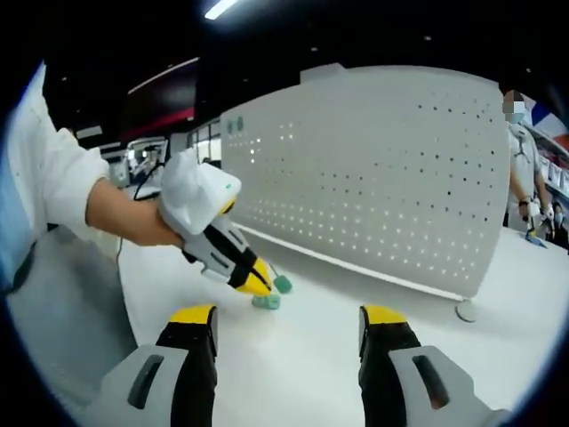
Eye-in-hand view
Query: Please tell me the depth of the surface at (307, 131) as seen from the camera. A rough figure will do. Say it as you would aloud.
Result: Three hundred thirty-nine millimetres
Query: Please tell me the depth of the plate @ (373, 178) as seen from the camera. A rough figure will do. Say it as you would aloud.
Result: Two hundred eighty-three millimetres
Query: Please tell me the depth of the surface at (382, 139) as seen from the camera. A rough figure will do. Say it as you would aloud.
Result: Two hundred fifty-four millimetres
